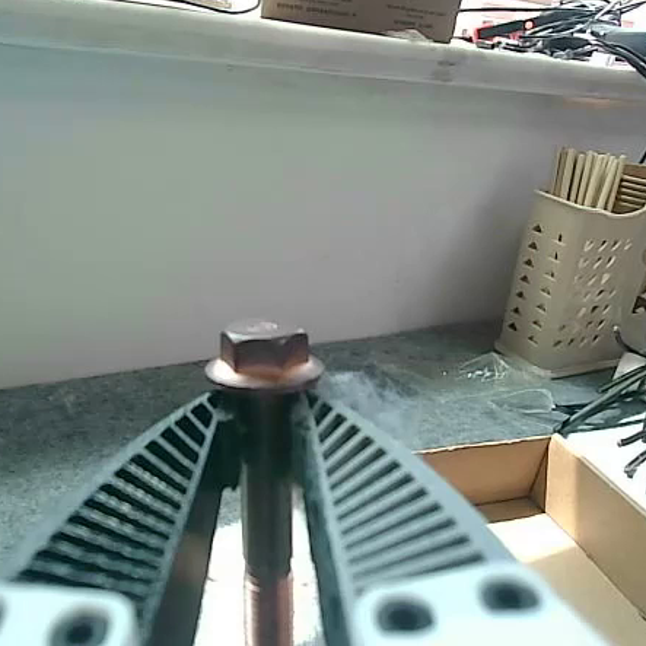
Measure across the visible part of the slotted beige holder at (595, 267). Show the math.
Actual size ~ 15.4 cm
Edges: (566, 375), (613, 213)
Size in the image = sqrt((613 - 566)**2 + (375 - 213)**2) = 169 px
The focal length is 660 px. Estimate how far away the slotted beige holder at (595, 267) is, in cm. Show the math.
Distance = focal length * actual size / size in the image = 660 * 15.4 / 169 = 60.1 cm
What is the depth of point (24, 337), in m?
0.471
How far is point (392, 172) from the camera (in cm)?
56.2
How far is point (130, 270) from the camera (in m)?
0.488
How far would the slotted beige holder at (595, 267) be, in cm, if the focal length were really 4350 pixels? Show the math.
Distance = focal length * actual size / size in the image = 4350 * 15.4 / 169 = 396.4 cm
